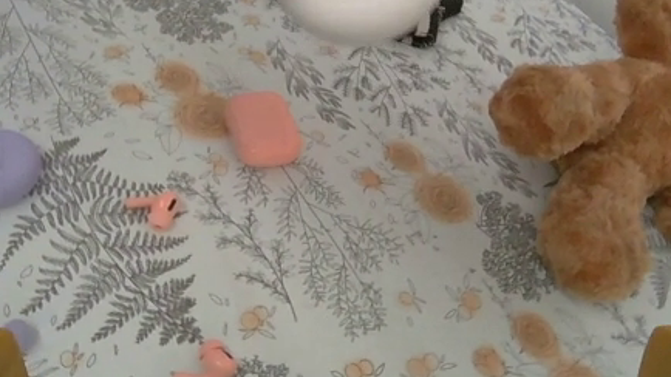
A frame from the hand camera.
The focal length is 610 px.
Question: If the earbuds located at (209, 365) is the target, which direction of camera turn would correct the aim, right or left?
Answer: left

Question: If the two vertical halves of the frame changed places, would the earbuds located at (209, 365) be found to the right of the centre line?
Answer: yes

